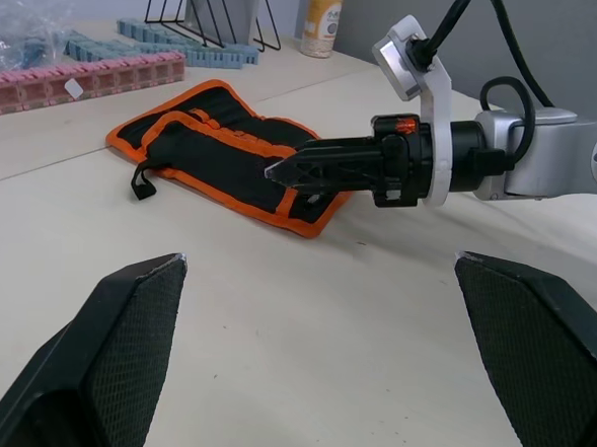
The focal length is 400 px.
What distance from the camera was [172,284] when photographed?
0.091 metres

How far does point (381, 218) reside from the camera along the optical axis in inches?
11.98

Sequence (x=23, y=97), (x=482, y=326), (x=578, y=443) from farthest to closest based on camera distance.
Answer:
1. (x=23, y=97)
2. (x=482, y=326)
3. (x=578, y=443)

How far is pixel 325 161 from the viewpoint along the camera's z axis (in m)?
0.256

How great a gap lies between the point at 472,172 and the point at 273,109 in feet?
0.850

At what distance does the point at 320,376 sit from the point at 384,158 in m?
0.134

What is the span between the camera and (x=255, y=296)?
0.723 feet

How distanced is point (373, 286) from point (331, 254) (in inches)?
1.35

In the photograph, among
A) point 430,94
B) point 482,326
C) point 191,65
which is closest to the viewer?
point 482,326

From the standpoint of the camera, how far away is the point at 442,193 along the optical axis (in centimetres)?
25.5

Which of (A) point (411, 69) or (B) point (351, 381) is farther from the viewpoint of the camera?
(A) point (411, 69)

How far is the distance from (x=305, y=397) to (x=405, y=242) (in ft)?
0.469

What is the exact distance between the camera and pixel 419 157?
24.8 cm

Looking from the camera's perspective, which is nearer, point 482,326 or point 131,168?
point 482,326

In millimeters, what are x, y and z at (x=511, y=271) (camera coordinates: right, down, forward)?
(42, 10, 80)

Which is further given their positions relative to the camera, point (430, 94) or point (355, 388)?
point (430, 94)

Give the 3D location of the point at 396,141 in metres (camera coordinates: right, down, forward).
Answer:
(0.059, -0.050, 0.243)

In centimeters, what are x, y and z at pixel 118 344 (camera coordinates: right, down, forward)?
(-2.9, 1.9, 6.3)

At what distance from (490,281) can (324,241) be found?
18.6cm

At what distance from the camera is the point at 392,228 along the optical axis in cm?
29.4

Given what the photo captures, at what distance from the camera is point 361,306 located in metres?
0.228

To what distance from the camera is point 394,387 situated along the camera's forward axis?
0.187 meters
